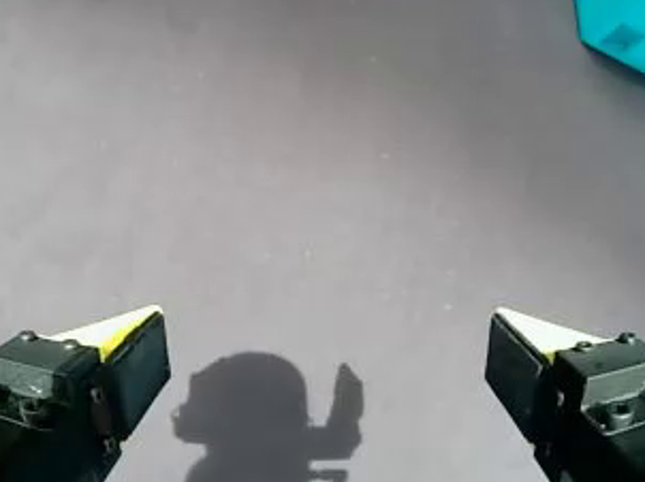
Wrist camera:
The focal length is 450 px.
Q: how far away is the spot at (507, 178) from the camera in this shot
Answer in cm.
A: About 37.9 centimetres
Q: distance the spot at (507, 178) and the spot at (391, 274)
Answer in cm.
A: About 14.1 centimetres
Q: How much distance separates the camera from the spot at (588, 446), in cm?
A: About 6.3 centimetres
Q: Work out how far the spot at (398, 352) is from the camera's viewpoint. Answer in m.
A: About 0.340 metres
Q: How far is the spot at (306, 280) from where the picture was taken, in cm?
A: About 33.5 centimetres
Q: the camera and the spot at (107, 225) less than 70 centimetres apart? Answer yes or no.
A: Yes
